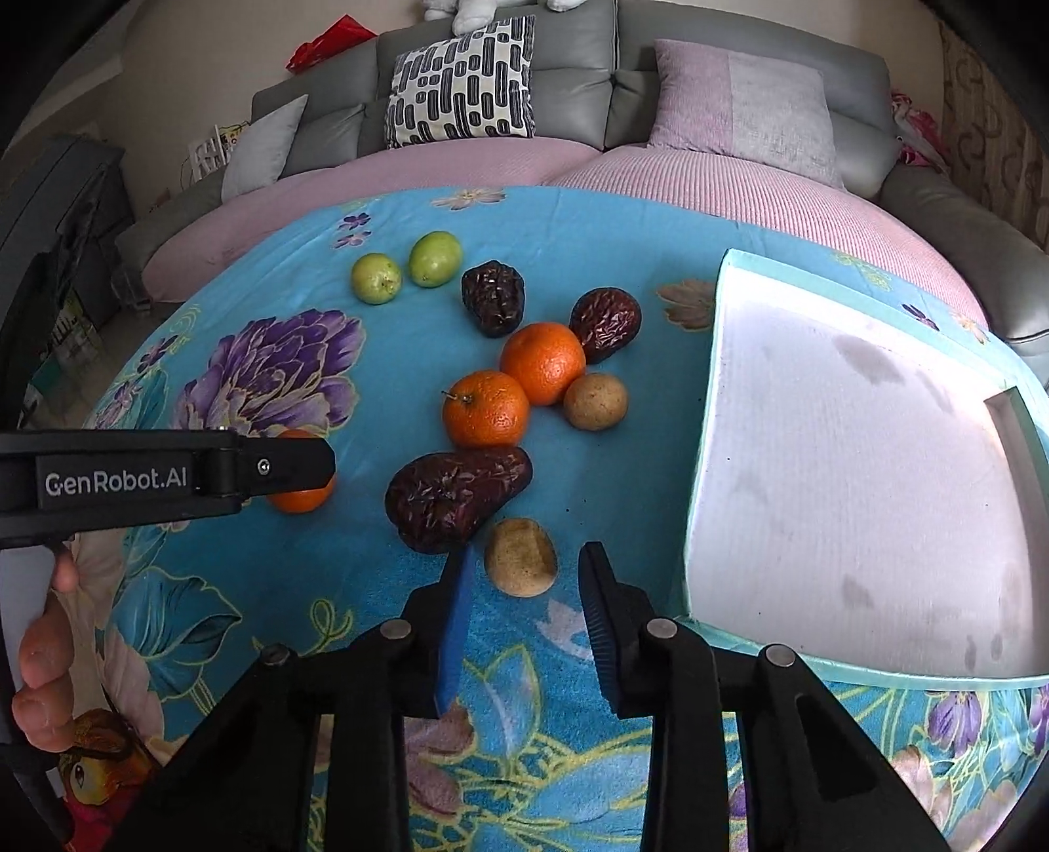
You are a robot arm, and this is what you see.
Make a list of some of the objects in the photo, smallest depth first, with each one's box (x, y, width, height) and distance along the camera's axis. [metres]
dark red dried date: [384, 447, 148, 107], 0.129 m
dark red dried date: [569, 287, 73, 77], 0.183 m
dark red dried date: [462, 260, 63, 78], 0.210 m
light gray pillow: [281, 105, 84, 73], 0.917 m

